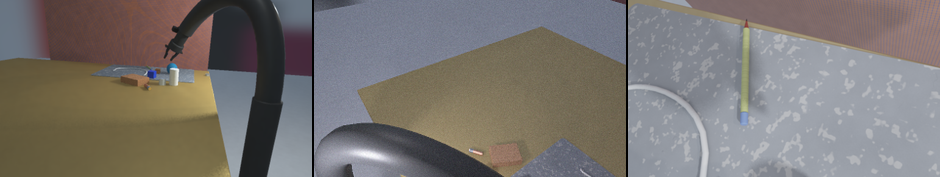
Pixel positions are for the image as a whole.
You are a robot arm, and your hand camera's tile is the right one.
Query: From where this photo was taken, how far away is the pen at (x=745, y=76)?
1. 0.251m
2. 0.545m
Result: 1
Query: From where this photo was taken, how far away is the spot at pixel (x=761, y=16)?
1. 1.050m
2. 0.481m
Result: 1
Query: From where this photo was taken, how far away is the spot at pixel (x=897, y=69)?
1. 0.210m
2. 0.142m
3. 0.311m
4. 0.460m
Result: 1
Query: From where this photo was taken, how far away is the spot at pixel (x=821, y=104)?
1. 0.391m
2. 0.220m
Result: 2
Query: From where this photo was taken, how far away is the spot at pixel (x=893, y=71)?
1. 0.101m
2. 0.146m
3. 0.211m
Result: 3
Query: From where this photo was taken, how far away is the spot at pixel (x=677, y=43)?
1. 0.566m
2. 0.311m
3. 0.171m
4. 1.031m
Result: 2
